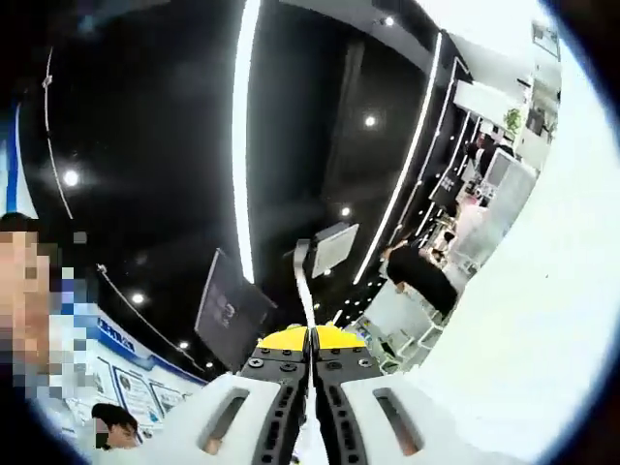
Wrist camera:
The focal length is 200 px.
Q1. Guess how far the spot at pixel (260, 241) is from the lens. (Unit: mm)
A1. 2916

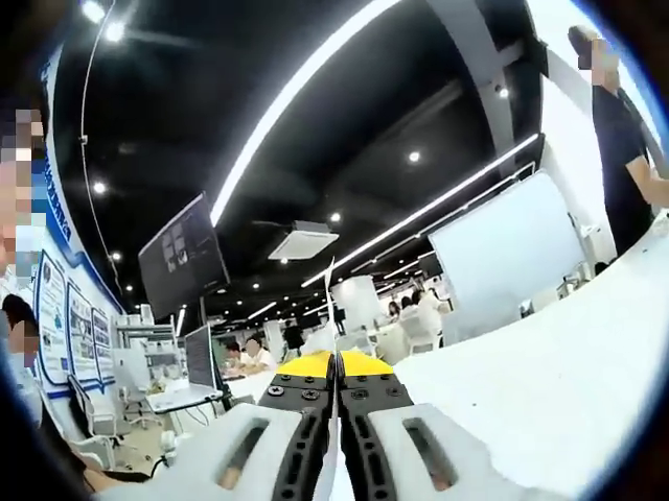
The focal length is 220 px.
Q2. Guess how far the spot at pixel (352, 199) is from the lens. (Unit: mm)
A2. 3417

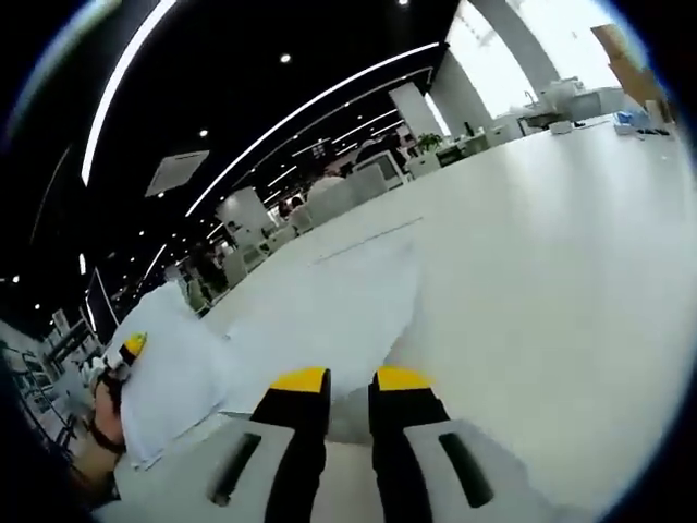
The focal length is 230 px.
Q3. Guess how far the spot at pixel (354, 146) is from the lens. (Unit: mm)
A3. 5190

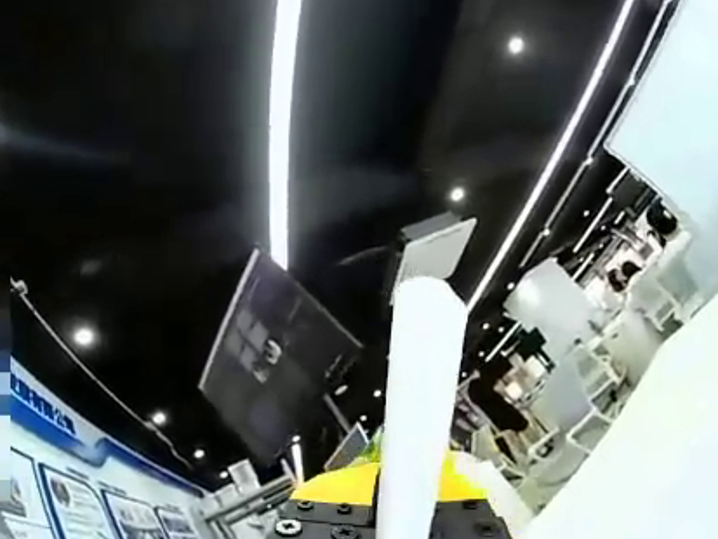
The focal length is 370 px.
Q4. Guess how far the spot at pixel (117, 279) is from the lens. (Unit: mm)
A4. 2326

